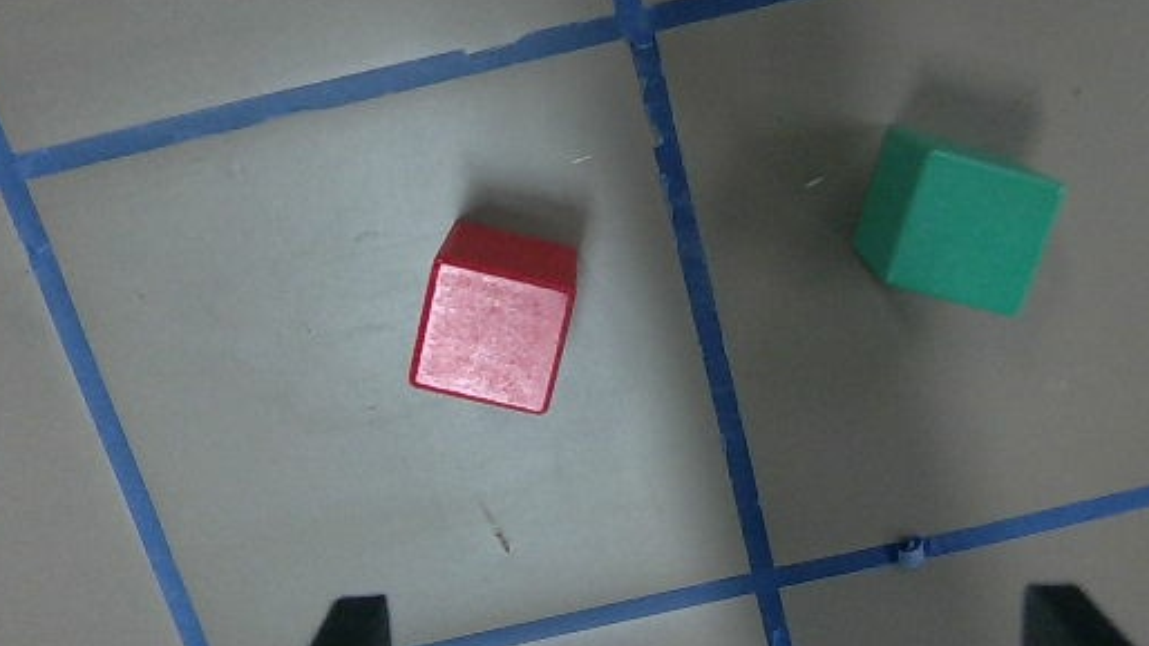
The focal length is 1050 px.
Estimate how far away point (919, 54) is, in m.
0.379
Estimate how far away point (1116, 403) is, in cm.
42.3
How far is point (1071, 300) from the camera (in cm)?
40.9
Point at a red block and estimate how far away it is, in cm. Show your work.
Position in the image: (501, 293)
Opposite edges: (477, 398), (514, 235)
Apparent size = sqrt((514 - 477)^2 + (398 - 235)^2) = 167 px
Real size: about 6.1 cm
Distance = focal length * real size / apparent size = 1050 * 6.1 / 167 = 38.4 cm
